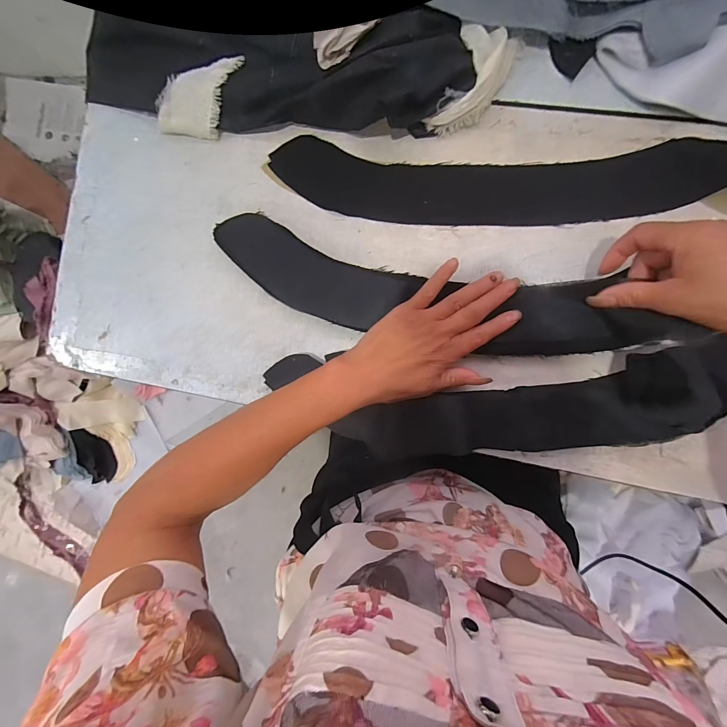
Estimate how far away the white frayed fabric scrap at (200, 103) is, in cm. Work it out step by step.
Edges: (160, 130), (243, 57)
True span ≈ 11.4 cm
Span in pixels = sqrt((243 - 160)^2 + (130 - 57)^2) = 111 px
Focal length ≈ 350 px
Distance from the camera = focal length * true span / span in pixels = 350 * 11.4 / 111 = 35.9 cm
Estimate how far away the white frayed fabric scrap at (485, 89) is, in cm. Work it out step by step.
Edges: (482, 26), (437, 135)
True span ≈ 11.2 cm
Span in pixels = sqrt((482 - 437)^2 + (135 - 26)^2) = 118 px
Distance from the camera = focal length * true span / span in pixels = 350 * 11.2 / 118 = 33.2 cm
